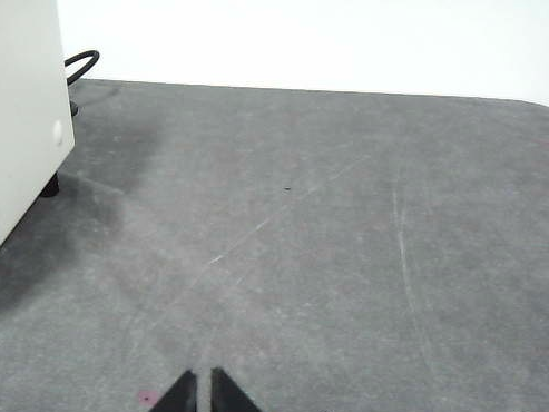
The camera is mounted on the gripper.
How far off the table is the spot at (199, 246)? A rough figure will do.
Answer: approx. 0.00 meters
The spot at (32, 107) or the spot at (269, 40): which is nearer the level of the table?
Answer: the spot at (269, 40)
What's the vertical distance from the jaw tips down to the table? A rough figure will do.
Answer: approx. 0.11 meters
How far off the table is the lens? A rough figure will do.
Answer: approx. 0.21 meters
